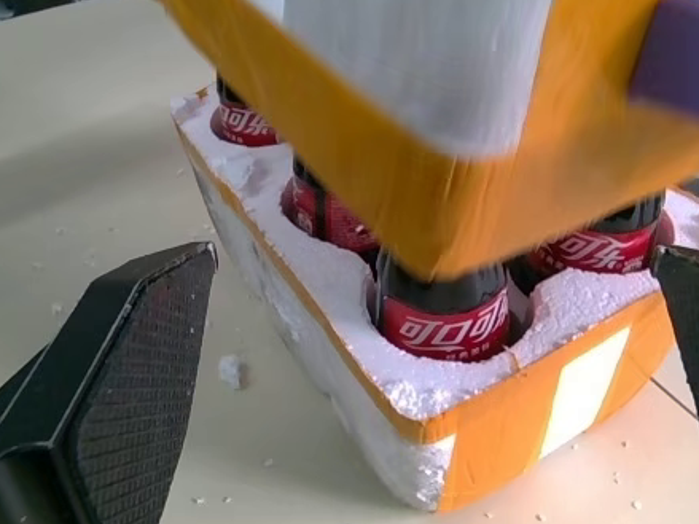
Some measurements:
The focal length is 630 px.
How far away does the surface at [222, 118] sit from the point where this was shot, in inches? 13.6 inches.
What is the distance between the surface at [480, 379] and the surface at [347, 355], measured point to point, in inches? 2.0 inches.
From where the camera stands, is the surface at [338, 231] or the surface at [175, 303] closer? The surface at [175, 303].
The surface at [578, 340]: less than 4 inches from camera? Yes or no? No.
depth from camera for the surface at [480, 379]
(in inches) 8.9 inches.
